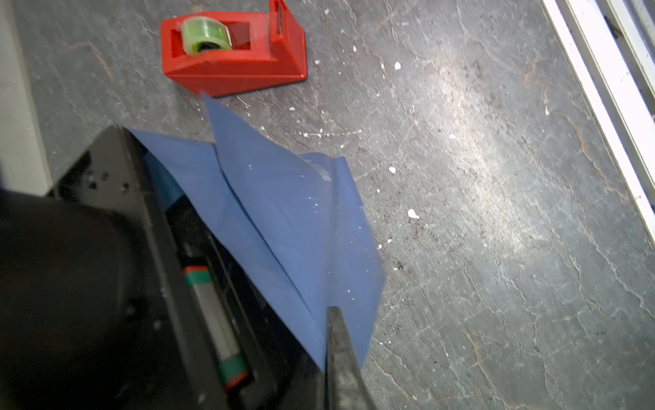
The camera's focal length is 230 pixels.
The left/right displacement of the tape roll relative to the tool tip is 122 millimeters to the left.
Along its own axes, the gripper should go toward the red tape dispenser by 107 millimeters to the left and 105 millimeters up.
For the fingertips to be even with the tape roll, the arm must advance 215 millimeters.
